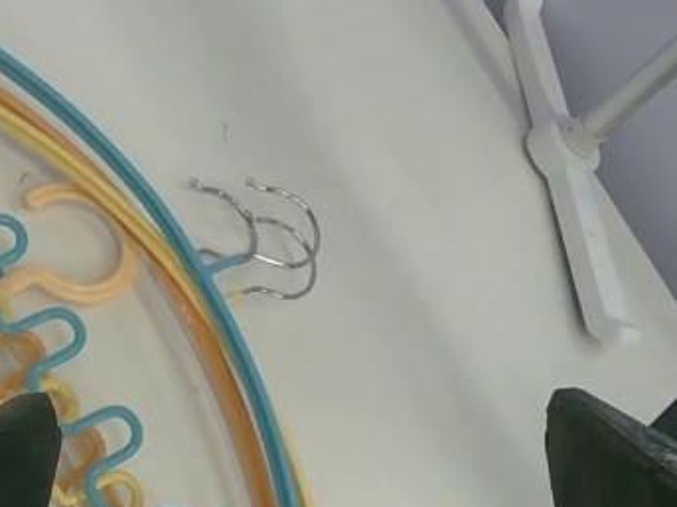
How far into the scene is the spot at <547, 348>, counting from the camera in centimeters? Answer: 61.1 centimeters
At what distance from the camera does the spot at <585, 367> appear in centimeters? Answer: 62.7 centimeters
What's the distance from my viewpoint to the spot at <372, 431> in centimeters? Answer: 48.0 centimeters
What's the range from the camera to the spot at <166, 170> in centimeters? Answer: 48.2 centimeters
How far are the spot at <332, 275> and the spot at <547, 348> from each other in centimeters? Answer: 18.7 centimeters
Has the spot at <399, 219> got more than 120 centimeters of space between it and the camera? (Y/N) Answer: N
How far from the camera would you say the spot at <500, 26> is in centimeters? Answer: 79.3 centimeters
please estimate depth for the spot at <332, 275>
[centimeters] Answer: 51.9 centimeters
